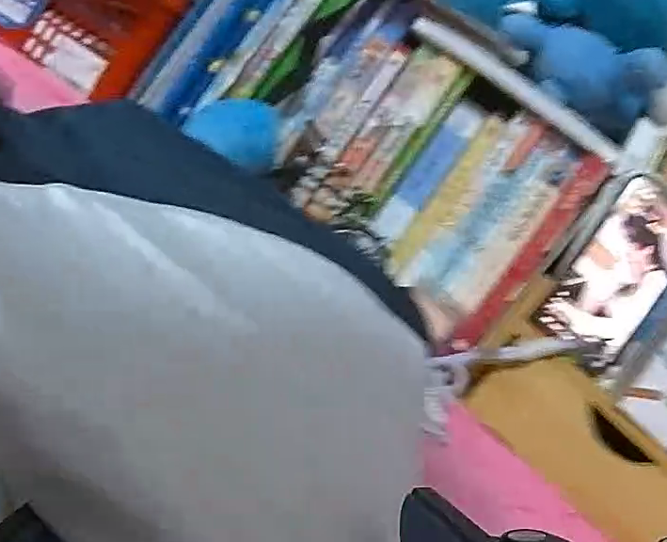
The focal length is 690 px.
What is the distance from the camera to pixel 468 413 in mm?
503

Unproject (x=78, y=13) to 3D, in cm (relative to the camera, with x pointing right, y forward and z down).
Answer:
(-22.0, 57.5, -23.5)

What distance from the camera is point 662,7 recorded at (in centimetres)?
50.9

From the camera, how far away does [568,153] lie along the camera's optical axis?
537mm

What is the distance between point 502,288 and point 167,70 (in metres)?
0.323

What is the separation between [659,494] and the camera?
48.3cm

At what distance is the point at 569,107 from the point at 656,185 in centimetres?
9.6

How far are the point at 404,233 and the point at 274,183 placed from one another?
115 mm

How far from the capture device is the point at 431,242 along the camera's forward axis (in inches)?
22.72

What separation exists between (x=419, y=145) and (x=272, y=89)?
12.8 centimetres

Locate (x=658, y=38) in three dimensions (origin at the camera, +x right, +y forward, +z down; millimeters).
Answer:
(273, 524, -196)

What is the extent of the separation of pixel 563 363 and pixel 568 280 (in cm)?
6.6

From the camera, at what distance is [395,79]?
1.864ft

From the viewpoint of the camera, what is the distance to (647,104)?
0.560m

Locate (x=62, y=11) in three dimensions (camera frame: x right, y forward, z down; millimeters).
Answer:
(-237, 579, -241)

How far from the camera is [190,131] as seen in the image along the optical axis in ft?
1.758

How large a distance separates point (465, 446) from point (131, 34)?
1.379 ft

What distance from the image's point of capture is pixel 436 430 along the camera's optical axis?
43.9 centimetres
